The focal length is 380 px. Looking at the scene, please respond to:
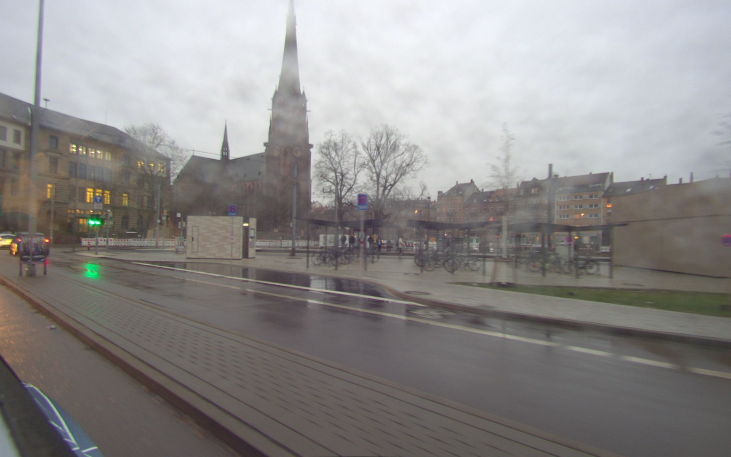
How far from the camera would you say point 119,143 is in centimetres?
6540

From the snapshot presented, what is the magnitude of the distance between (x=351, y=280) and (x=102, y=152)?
83.9 metres

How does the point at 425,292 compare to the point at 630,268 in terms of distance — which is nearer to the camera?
the point at 425,292

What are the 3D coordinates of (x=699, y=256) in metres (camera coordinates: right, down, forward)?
(16.60, 1.40, 18.55)

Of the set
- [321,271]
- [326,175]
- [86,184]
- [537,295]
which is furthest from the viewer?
[86,184]

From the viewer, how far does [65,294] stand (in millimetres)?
8407

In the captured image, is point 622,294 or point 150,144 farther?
point 150,144

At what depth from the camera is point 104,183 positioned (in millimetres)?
64718

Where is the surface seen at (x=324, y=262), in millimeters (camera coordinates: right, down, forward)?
(-2019, 1930, 21419)

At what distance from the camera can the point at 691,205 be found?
19211 mm

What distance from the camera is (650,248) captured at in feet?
73.4

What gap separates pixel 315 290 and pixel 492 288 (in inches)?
244

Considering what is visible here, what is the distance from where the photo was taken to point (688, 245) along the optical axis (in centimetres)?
1937

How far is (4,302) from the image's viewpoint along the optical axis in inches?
330

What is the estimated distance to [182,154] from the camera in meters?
69.7

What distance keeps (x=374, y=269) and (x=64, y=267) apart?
15020mm

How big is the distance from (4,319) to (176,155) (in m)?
69.5

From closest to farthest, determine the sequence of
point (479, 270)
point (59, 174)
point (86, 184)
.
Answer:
point (479, 270) → point (59, 174) → point (86, 184)

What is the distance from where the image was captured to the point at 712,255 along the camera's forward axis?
18.0 metres

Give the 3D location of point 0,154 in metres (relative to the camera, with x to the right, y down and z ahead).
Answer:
(-59.34, -11.75, 62.82)

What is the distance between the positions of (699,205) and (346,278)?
18.0m

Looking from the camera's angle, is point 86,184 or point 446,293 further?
point 86,184

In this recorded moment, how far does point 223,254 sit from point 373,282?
14664 mm
